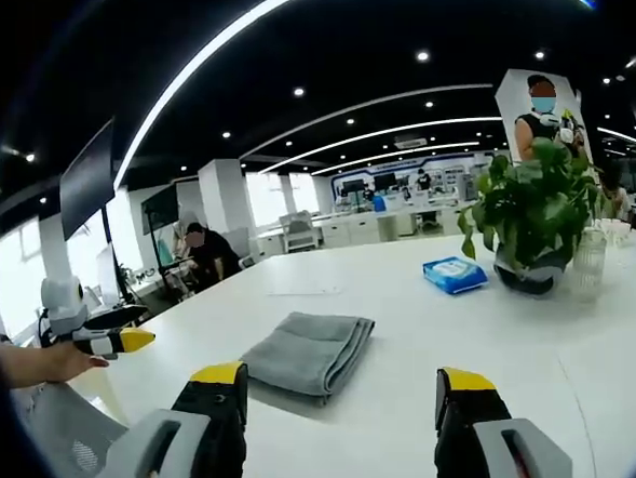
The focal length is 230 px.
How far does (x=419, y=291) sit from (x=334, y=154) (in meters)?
5.627

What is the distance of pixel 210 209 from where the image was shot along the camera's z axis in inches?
167.28

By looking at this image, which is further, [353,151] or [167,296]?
[353,151]

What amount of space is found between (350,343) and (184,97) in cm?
339.1

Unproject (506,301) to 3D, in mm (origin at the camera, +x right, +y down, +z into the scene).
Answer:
(370, 114, 323)

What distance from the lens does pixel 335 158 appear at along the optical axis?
18.696ft

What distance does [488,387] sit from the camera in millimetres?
60

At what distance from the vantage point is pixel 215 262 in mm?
2203

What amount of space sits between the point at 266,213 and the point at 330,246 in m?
2.842

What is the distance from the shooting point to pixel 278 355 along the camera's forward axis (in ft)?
1.071

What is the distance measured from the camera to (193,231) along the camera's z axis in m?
2.023

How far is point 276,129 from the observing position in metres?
3.873

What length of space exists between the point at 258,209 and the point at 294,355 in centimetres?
517.1

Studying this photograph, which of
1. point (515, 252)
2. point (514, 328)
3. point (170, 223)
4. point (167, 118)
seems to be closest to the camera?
point (514, 328)

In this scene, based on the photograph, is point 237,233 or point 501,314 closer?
point 501,314

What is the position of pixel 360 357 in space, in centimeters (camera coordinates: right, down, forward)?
(6.3, 18.3, 31.7)

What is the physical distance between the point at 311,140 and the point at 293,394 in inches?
204.41

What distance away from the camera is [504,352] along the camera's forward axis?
0.691 feet

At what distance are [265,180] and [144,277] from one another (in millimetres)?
3817

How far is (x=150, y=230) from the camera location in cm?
165.3

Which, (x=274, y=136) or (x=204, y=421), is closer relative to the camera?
(x=204, y=421)

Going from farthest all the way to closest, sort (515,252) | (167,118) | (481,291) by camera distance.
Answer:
(167,118) → (481,291) → (515,252)

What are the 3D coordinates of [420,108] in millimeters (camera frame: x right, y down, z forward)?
(1940, -2654, 3675)
